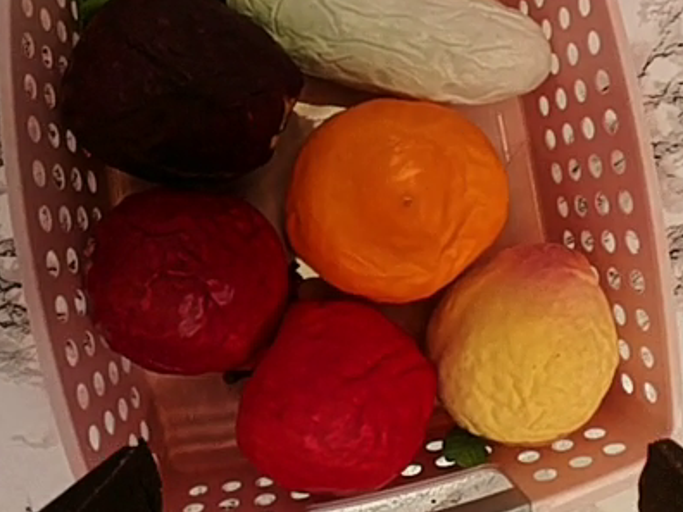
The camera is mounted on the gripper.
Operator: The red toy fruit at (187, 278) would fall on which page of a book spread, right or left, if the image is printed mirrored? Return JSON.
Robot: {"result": "right"}
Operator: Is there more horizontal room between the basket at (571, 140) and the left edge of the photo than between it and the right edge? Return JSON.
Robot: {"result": "yes"}
